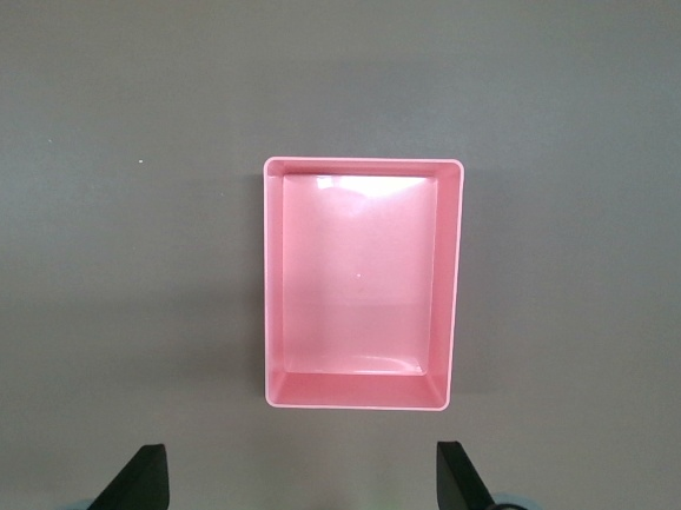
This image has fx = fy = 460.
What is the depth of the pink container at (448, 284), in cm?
59.9
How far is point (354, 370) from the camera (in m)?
0.696
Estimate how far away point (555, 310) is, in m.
0.669
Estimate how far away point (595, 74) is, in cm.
61.0
